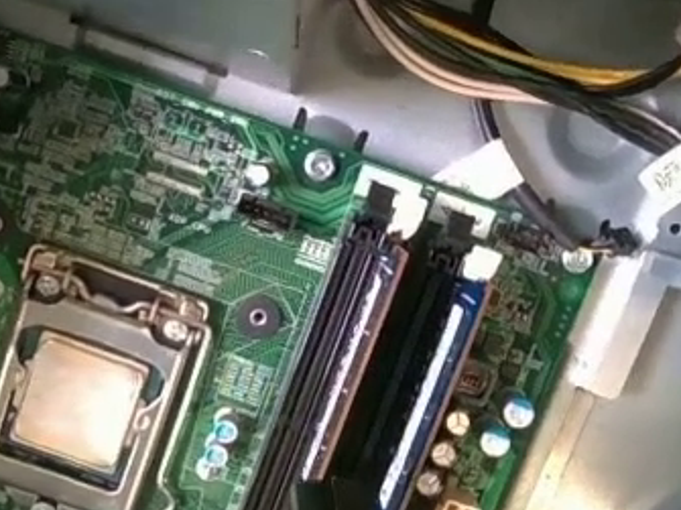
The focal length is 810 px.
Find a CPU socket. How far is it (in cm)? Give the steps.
Location: (110, 346)
Edge pixels: (63, 503), (125, 273)
Apparent size = √((125 - 63)² + (503 - 273)²) = 238 px
Physical size ≈ 6.6 cm
Depth = focal length × physical size / apparent size = 810 × 6.6 / 238 = 22.5 cm
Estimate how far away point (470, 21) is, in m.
0.201
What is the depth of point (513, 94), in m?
0.210
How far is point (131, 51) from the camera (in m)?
0.211
